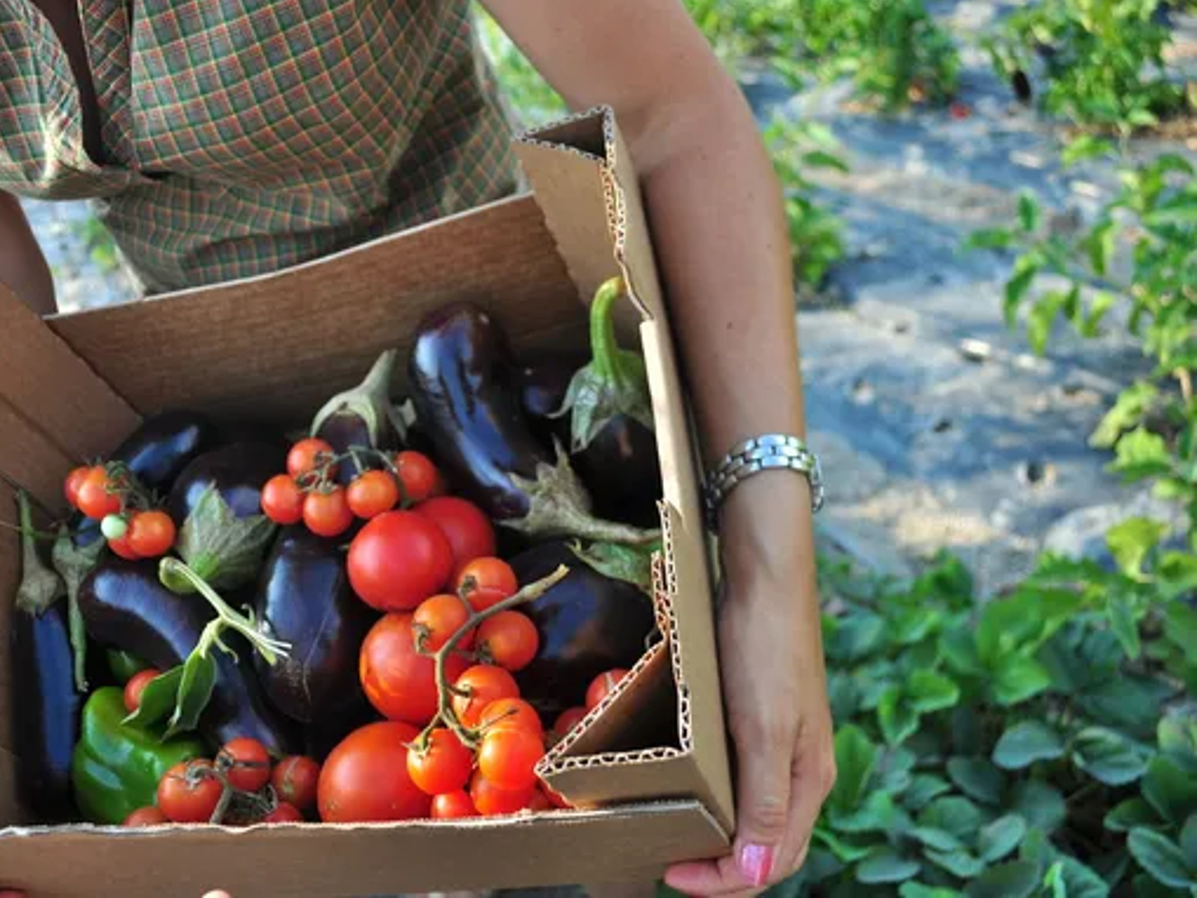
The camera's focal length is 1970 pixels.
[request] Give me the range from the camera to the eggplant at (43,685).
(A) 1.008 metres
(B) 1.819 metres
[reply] (A) 1.008 metres
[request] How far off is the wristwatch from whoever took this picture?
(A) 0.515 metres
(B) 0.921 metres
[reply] (B) 0.921 metres
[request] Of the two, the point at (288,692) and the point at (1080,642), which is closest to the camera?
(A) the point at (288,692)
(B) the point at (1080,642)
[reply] (A) the point at (288,692)
